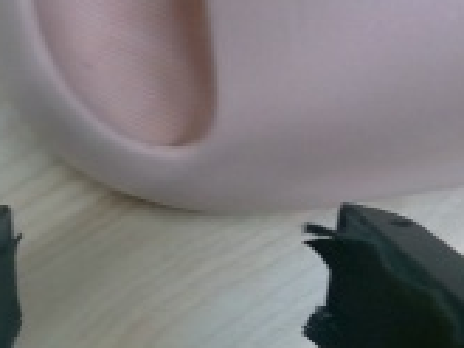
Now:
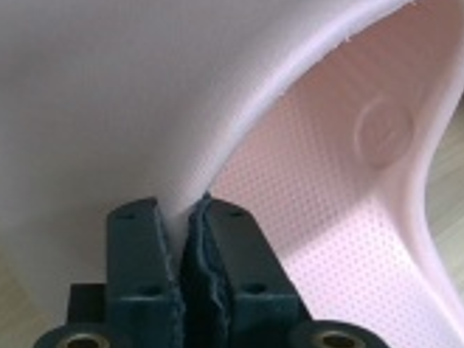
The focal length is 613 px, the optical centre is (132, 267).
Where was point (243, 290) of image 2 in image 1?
on the gripper
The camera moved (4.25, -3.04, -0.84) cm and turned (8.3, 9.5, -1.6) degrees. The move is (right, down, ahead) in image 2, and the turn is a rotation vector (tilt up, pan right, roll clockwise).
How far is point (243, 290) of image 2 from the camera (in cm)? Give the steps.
Same point in image 1: it moves with the camera, so can't triangulate
Depth ≈ 8.6 cm
